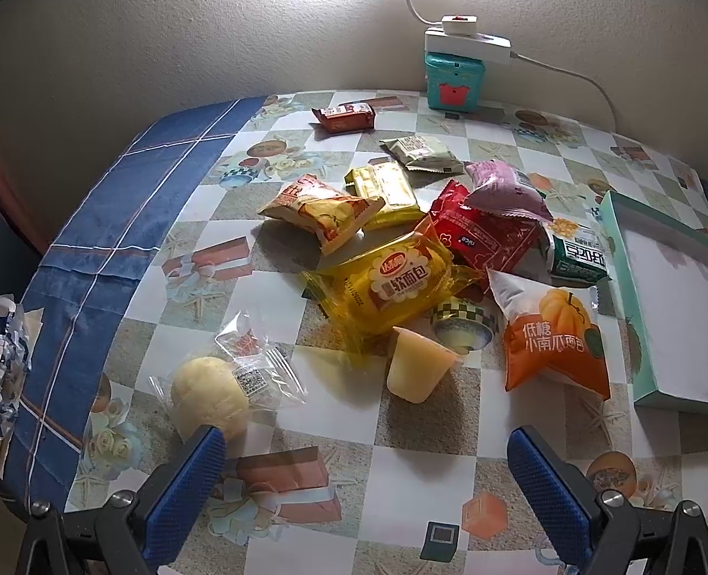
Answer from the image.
[request] which is nearer, the pink pack at (502, 189) or the yellow jelly cup at (415, 367)
[reply] the yellow jelly cup
[request] which is nearer, the yellow bread pack at (394, 286) or point (358, 144)
[reply] the yellow bread pack at (394, 286)
[request] which is nearer, the small red bar at (345, 117) or the red pack at (480, 237)
[reply] the red pack
[request] which is nearer, the shallow teal box at (632, 297) or the orange pumpkin bread pack at (551, 340)
[reply] the orange pumpkin bread pack
[request] which is nearer, point (423, 517) or point (332, 429)
[reply] point (423, 517)
[request] which is nearer, point (520, 323) or point (610, 209)
[reply] point (520, 323)
[request] please estimate depth for point (396, 502)
[reply] 16.3 cm
[request] How far does the camera sit from point (446, 422)?
[reply] 19.0 cm
